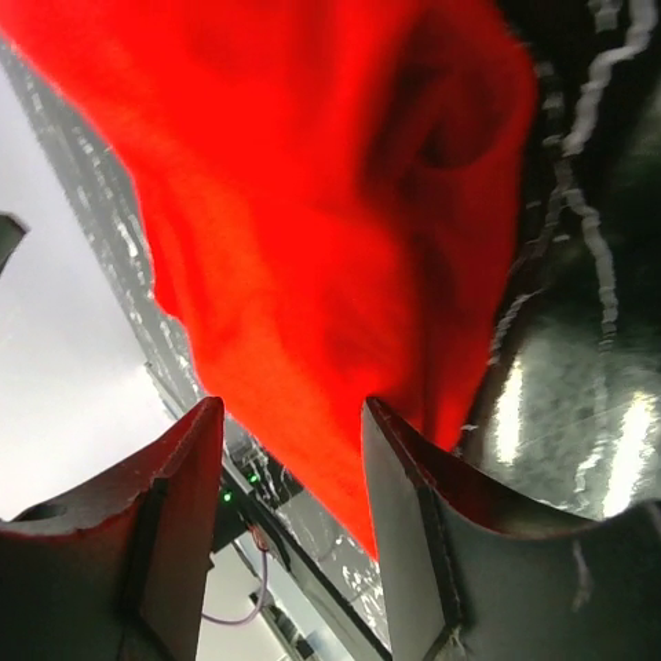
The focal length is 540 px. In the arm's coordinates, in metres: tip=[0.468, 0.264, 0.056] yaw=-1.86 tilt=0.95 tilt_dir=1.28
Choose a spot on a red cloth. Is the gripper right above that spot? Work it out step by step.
Red cloth: pixel (321, 150)
Going straight down, the gripper lands at: (340, 376)
Gap right in the picture ~ -0.011 m
Gap up in the picture ~ 0.066 m
Picture right, in the arm's axes = (cos(yaw), sin(yaw)) = (cos(-1.86), sin(-1.86)) = (-0.285, -0.958)
Picture up, in the arm's axes = (-sin(yaw), cos(yaw)) = (0.958, -0.285)
Move = gap right * picture right + gap up * picture up = -0.011 * (-0.285, -0.958) + 0.066 * (0.958, -0.285) = (0.066, -0.008) m
Target = tip + move = (0.468, 0.264) + (0.066, -0.008) = (0.534, 0.256) m
Distance to move = sqrt(0.066**2 + (-0.008)**2) = 0.066 m
Lined up (within 0.02 m)? 0.066 >= 0.02, so no
